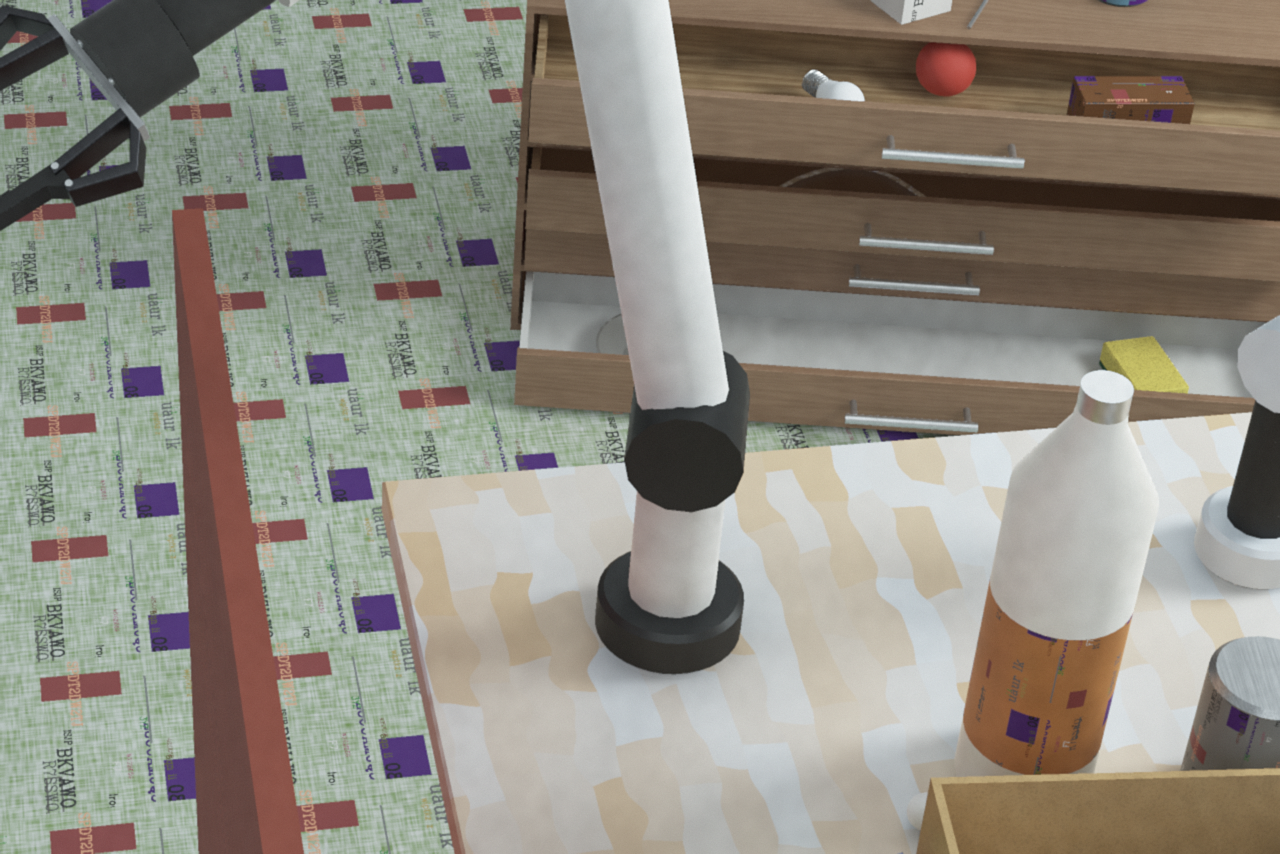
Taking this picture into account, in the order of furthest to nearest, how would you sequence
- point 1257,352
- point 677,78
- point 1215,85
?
1. point 1215,85
2. point 1257,352
3. point 677,78

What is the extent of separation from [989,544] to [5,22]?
2.474ft

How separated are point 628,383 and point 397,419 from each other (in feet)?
0.852

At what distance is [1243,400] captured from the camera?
311.5 centimetres

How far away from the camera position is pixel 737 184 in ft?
10.094

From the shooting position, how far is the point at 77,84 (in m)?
3.607

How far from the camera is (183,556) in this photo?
291.3 cm

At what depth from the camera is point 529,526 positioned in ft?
6.373

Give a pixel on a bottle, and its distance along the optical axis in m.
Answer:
(1060, 594), 1.638 m

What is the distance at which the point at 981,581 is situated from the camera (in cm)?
193.1

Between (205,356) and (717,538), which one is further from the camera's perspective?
(717,538)

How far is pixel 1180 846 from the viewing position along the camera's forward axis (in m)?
1.728

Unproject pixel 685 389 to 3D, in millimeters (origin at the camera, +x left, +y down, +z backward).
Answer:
(-28, -23, -1712)

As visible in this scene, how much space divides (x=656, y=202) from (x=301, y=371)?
1592mm

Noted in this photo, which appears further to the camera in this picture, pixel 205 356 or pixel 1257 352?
pixel 1257 352

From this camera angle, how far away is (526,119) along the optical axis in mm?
3081

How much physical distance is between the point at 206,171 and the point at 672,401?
1865 millimetres

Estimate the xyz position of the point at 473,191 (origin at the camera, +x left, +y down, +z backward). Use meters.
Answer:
(0.207, -0.292, -3.479)
